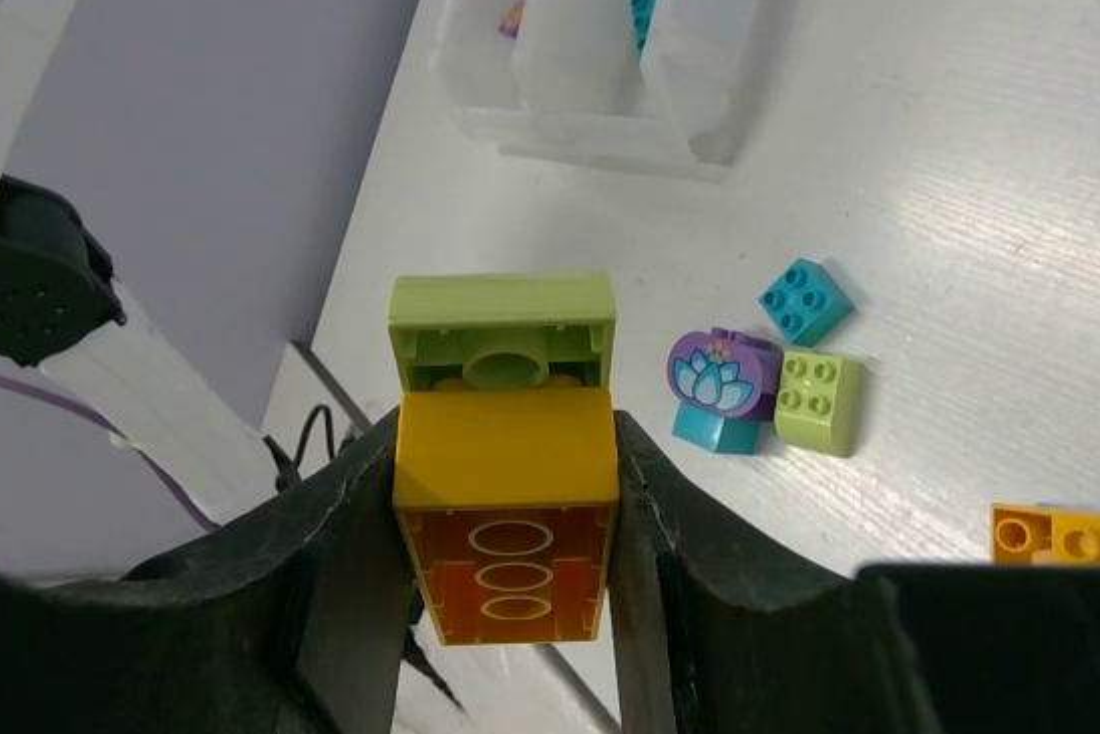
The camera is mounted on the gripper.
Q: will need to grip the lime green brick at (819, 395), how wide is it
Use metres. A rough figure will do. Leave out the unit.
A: 0.04
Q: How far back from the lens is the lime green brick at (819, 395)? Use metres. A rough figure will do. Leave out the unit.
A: 0.37
